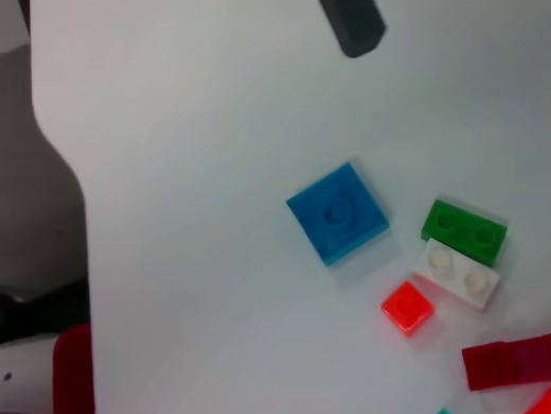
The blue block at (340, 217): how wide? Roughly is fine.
About 3 cm, judging by the image.
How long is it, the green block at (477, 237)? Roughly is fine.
around 3 cm
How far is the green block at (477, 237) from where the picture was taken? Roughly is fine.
Approximately 25 cm.
